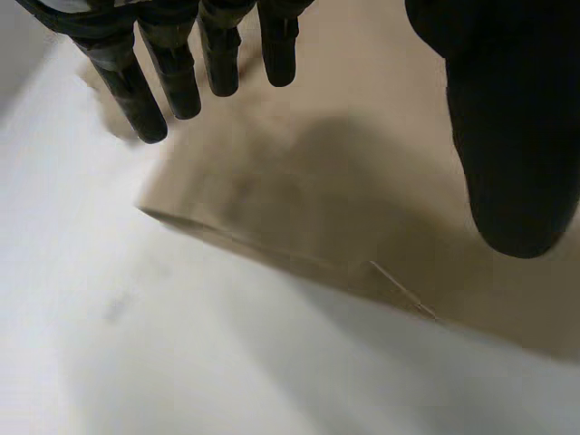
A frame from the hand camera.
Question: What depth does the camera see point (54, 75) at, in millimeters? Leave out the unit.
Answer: 574

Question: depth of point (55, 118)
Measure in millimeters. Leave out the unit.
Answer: 516

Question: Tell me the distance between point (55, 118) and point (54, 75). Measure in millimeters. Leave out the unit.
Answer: 111

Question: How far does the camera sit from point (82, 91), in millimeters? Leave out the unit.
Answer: 502

